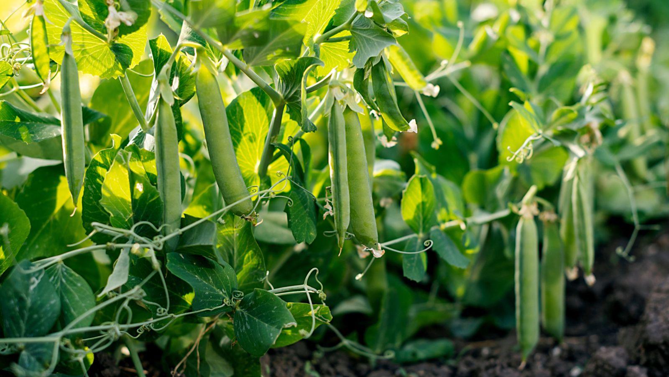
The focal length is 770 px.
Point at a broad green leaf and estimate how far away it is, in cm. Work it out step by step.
Location: (96, 186)
Endpoints: (87, 231), (112, 135)
Span in the image = √((112 - 87)² + (231 - 135)²) = 99 px
True span ≈ 4.9 cm
Depth = focal length × true span / span in the image = 770 × 4.9 / 99 = 38.1 cm
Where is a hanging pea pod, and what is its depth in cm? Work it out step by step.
Location: (72, 119)
Endpoints: (67, 24), (75, 207)
Span in the image = √((75 - 67)² + (207 - 24)²) = 183 px
True span ≈ 8.2 cm
Depth = focal length × true span / span in the image = 770 × 8.2 / 183 = 34.5 cm
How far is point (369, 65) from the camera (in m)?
0.369
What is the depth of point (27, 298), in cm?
33.6
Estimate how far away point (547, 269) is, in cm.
51.1
